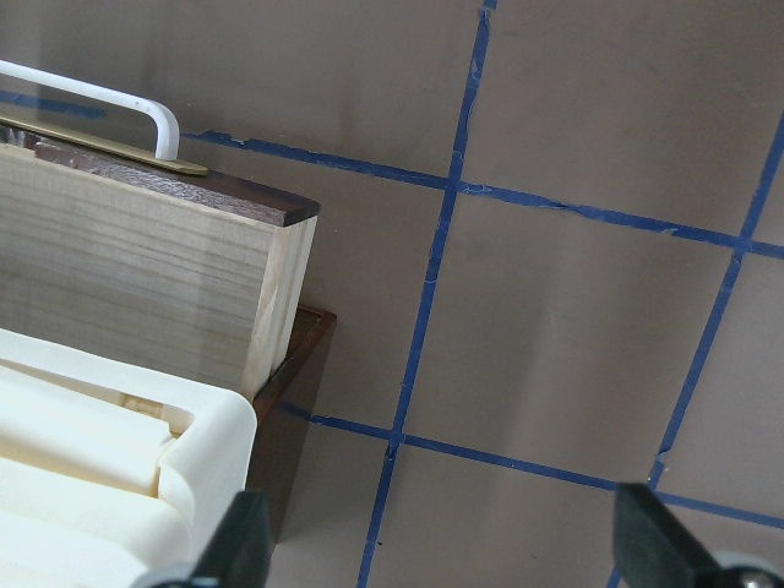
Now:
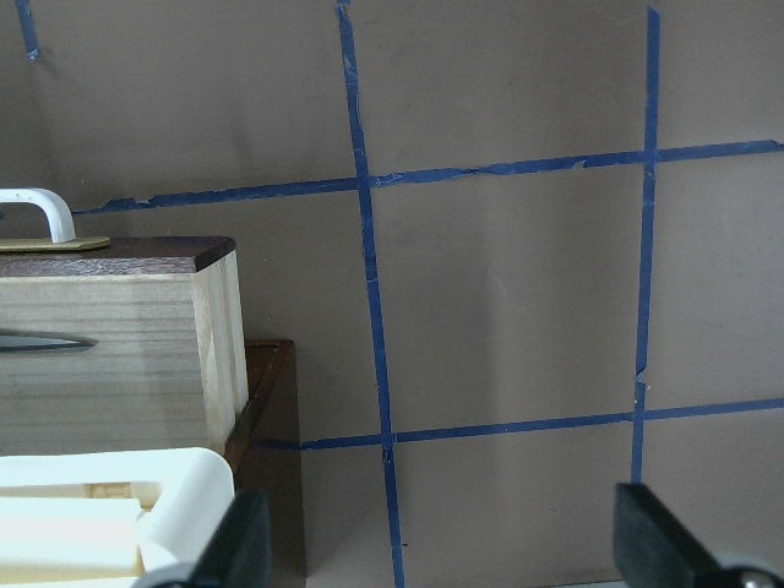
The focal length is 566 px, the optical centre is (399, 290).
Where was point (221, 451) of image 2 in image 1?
[250, 402]
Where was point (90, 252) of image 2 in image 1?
[187, 177]
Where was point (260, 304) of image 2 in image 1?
[316, 271]
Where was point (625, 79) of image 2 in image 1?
[742, 161]
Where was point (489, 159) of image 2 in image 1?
[581, 200]
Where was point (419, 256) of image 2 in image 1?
[483, 272]
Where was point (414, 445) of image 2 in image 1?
[419, 451]
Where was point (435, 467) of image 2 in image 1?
[432, 479]
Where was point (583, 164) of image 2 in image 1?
[673, 232]
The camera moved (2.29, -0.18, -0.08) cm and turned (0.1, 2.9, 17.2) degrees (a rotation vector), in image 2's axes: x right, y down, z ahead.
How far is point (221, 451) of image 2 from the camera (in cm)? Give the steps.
In image 1: (250, 402)
Lens distortion: small
Without the rotation = (250, 402) rotated by (-0.1, -2.9, -17.2) degrees = (260, 448)
Shift in x = 260 - 221 = 39 px
Pixels from centre = 260 - 399 = -139 px
Depth = (focal length * move right - pixels from centre * move ahead) / shift = (566 * 2.29 - (-139) * (-0.08)) / 39 = (1296.14 - 11.12) / 39 = 1285.02 / 39 = 32.9 cm
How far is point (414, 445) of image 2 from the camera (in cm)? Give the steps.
In image 1: (419, 451)
Lens distortion: small
Without the rotation = (419, 451) rotated by (-0.1, -2.9, -17.2) degrees = (438, 443)
Shift in x = 438 - 414 = 24 px
Pixels from centre = 438 - 399 = 39 px
Depth = (focal length * move right - pixels from centre * move ahead) / shift = (566 * 2.29 - 39 * (-0.08)) / 24 = (1296.14 - (-3.12)) / 24 = 1299.26 / 24 = 54.1 cm
